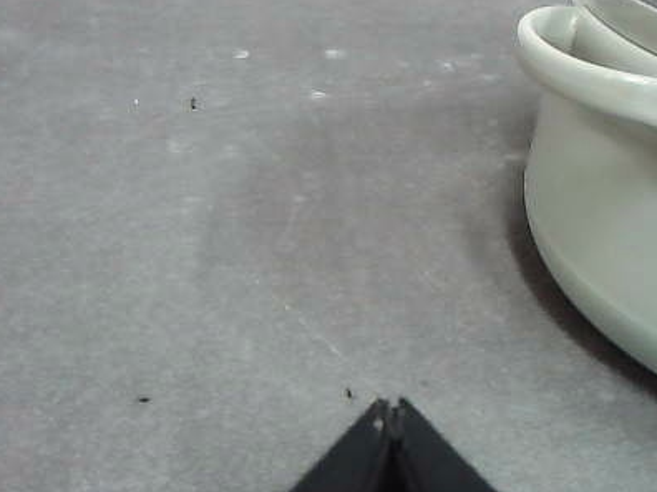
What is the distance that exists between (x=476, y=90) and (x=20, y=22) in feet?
1.105

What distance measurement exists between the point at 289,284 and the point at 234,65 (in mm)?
245

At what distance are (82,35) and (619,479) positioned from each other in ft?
1.556

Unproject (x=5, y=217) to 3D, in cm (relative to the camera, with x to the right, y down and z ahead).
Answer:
(-14.8, -1.3, 36.3)

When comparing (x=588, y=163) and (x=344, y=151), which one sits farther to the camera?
(x=344, y=151)

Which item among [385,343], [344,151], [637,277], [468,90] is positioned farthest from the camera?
[468,90]

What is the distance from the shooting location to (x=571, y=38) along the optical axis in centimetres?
25.1

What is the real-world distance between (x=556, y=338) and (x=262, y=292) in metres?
0.122

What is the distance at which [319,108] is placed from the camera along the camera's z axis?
0.466 m

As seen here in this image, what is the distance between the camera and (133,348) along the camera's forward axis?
0.950 feet

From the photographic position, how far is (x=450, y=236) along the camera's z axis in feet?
1.155

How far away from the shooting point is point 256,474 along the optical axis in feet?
0.792

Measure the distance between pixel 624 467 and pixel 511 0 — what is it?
0.496 meters

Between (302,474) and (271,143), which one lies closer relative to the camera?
(302,474)

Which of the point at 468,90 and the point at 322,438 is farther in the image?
the point at 468,90

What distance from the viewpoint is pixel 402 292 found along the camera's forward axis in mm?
318

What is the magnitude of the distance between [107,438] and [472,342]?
13.7cm

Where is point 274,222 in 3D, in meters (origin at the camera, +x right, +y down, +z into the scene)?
(-0.025, -0.011, 0.361)

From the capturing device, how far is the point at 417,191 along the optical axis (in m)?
0.386

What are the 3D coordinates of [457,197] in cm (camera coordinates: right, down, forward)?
(6.5, -2.5, 38.0)

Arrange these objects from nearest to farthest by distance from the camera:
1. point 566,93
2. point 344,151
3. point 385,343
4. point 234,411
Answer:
point 566,93
point 234,411
point 385,343
point 344,151

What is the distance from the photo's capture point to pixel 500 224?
1.181ft

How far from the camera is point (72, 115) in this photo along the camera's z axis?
1.484ft
